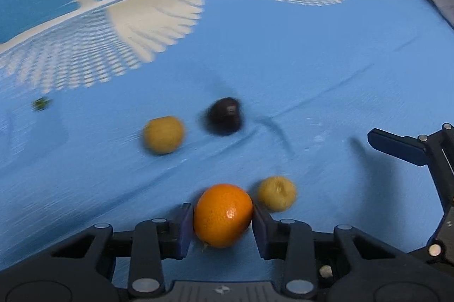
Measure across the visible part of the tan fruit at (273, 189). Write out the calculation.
Real size ≈ 2.5 cm
Opposite edges: (264, 180), (291, 206)
Size in the image = √((291 - 264)² + (206 - 180)²) = 37 px
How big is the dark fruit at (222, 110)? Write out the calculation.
Real size ≈ 2.6 cm
Opposite edges: (221, 98), (226, 134)
Size in the image = √((226 - 221)² + (134 - 98)²) = 36 px
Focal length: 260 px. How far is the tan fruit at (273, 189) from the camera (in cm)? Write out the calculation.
Depth = focal length × real size / size in the image = 260 × 2.5 / 37 = 17.6 cm
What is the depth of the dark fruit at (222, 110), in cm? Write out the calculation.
Depth = focal length × real size / size in the image = 260 × 2.6 / 36 = 18.8 cm
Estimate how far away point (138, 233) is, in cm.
8.8
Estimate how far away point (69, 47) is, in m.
0.219
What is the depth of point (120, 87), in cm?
20.5
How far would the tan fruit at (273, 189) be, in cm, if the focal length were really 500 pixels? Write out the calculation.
Depth = focal length × real size / size in the image = 500 × 2.5 / 37 = 33.8 cm
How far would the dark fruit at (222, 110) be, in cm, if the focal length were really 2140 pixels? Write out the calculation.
Depth = focal length × real size / size in the image = 2140 × 2.6 / 36 = 154.6 cm
